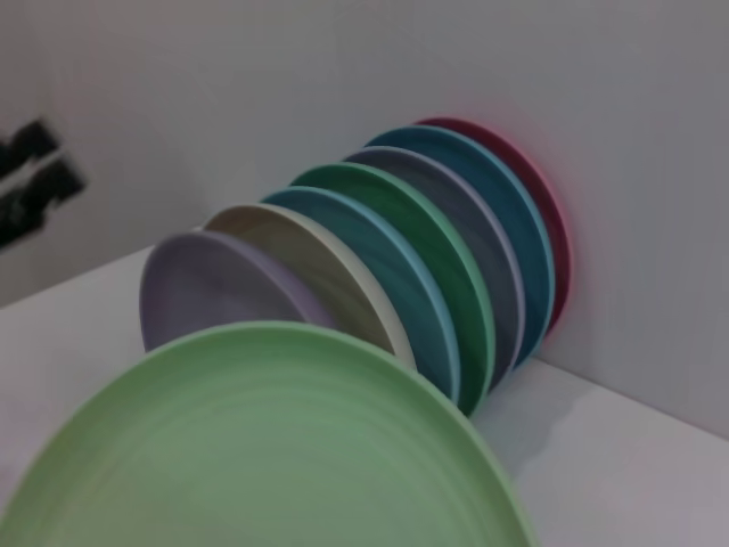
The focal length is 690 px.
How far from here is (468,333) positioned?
0.398m

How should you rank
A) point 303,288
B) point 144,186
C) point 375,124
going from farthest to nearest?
1. point 144,186
2. point 375,124
3. point 303,288

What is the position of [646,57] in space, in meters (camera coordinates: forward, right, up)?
(0.396, 0.156, 0.124)

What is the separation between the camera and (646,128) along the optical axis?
41.3 centimetres

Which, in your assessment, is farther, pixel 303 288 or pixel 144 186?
pixel 144 186

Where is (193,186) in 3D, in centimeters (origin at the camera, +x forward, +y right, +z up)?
(77.9, -20.2, 10.0)

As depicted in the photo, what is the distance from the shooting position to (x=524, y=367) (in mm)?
532

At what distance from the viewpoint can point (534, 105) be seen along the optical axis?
1.486ft

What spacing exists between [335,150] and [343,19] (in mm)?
112

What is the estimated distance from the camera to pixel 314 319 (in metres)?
0.338

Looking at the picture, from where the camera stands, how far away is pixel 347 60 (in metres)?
0.543

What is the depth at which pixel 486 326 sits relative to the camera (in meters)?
0.392

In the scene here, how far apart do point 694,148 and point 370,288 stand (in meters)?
0.207

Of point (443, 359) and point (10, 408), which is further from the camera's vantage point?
point (10, 408)

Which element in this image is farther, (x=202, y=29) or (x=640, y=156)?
(x=202, y=29)

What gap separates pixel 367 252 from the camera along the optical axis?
1.284 ft

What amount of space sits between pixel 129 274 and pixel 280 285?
49.1cm

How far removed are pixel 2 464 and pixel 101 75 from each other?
47.9cm

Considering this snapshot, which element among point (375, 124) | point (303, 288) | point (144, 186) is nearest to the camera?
point (303, 288)

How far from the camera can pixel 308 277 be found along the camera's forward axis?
1.237 ft

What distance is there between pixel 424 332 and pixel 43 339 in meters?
0.447

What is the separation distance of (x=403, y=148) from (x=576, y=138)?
0.120 meters

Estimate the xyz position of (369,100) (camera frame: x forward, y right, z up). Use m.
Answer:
(0.546, -0.002, 0.138)
